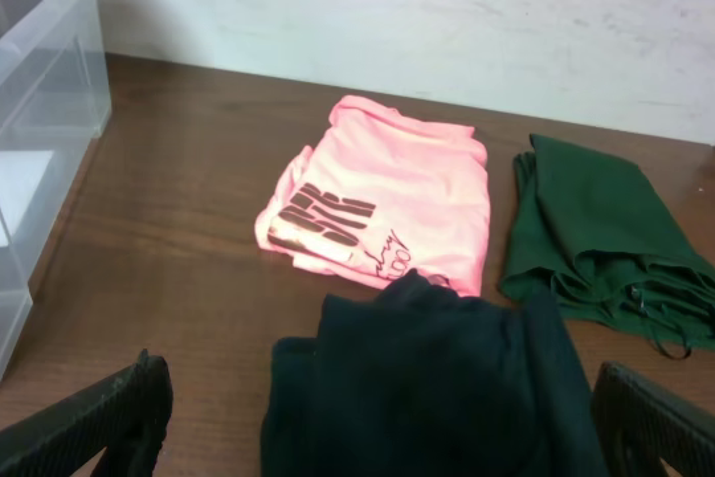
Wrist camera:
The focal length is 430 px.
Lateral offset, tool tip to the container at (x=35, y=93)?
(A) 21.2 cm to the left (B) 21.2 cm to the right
(A) 21.2 cm to the left
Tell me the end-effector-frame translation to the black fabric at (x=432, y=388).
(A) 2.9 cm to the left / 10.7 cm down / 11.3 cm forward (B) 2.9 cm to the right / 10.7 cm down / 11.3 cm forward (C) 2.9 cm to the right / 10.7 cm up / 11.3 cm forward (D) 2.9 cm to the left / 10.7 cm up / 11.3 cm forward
(B) 2.9 cm to the right / 10.7 cm down / 11.3 cm forward
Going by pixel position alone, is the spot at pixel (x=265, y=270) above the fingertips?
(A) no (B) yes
(B) yes
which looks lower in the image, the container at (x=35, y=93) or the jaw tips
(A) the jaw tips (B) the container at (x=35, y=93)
(A) the jaw tips
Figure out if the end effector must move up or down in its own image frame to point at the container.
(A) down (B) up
(B) up
